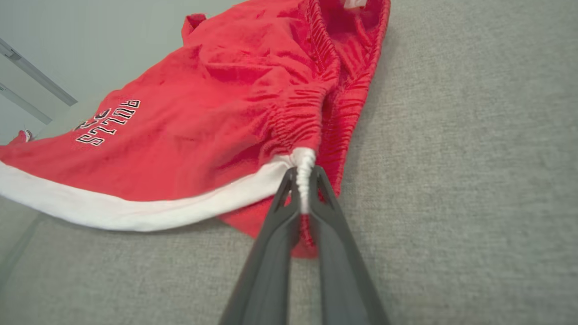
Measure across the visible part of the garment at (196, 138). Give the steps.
True span ≈ 24.9 cm
Edges: (51, 214), (382, 42)
Span in the image = √((382 - 51)² + (214 - 42)²) = 373 px
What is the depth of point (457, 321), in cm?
7.8
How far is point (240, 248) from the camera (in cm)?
12.3
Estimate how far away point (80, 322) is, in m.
0.136
